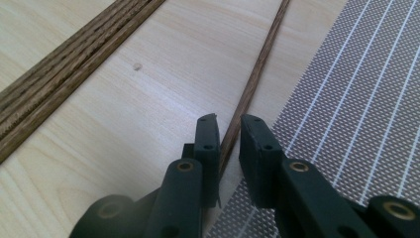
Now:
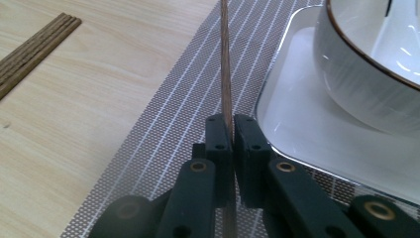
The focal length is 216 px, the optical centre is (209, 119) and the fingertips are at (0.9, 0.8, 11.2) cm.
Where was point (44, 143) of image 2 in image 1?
[184, 94]
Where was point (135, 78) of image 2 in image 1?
[285, 31]
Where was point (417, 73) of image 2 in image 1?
out of view
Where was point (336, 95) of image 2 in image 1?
out of view
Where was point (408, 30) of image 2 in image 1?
out of view
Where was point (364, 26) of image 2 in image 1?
out of view
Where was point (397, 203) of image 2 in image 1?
out of view
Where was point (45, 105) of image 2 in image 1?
[177, 50]
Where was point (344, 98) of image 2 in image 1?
out of view
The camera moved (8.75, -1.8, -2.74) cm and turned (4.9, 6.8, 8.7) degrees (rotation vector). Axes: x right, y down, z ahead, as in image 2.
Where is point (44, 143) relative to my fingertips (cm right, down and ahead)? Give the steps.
Match in image 1: (184, 94)
Lens distortion: small
Without the rotation = (184, 94) rotated by (-4.9, -6.8, -8.7) degrees = (156, 118)
Parallax in x = 156 − 44 = 112 px
Pixels from centre = 156 − 209 = -53 px
Depth = (focal length × move right − pixels from centre × move ahead) / parallax = (216 × 8.75 − (-53) × (-2.74)) / 112 = (1890 − 145.22) / 112 = 1744.78 / 112 = 15.6 cm
Right of the camera ≈ -12.1 cm
Down from the camera ≈ 1.7 cm
Offset = (right, down, depth) − fingertips = (-12.1, 1.7, 15.6) − (0.9, 0.8, 11.2) = (-13.0, 0.9, 4.4) cm
Between the fingers? no
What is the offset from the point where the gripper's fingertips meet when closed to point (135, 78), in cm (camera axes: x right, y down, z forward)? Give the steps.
Match in image 1: (285, 31)
Lens distortion: small
Without the rotation = (285, 31) rotated by (-4.9, -6.8, -8.7) degrees = (244, 46)
Parallax in x = 244 − 135 = 109 px
Pixels from centre = 244 − 209 = 35 px
Depth = (focal length × move right − pixels from centre × move ahead) / parallax = (216 × 8.75 − 35 × (-2.74)) / 109 = (1890 − (-95.9)) / 109 = 1985.9 / 109 = 18.2 cm
Right of the camera = (x − centre x) × depth / focal length = (135 − 209) × 18.2 / 216 = -6.2 cm
Down from the camera = (y − centre y) × depth / focal length = (78 − 119) × 18.2 / 216 = -3.5 cm
Offset = (right, down, depth) − fingertips = (-6.2, -3.5, 18.2) − (0.9, 0.8, 11.2) = (-7.1, -4.3, 7.0) cm
Between the fingers? no
